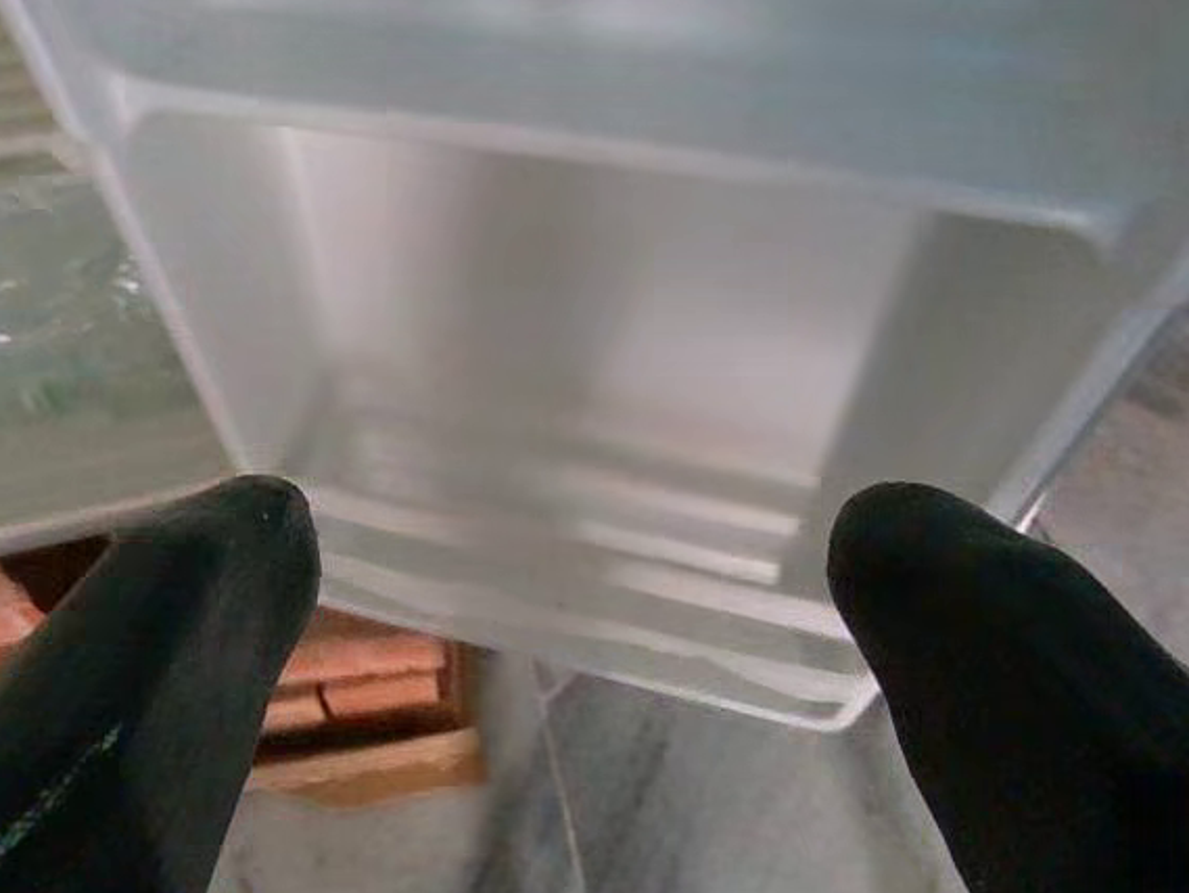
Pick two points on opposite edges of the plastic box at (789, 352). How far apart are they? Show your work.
True span ~ 37.3 cm
Opposite edges: (180, 352), (1137, 352)
Apparent span = 1137 - 180 = 957 px
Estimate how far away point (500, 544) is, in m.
0.49
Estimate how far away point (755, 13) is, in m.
0.28
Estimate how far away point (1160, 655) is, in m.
0.06
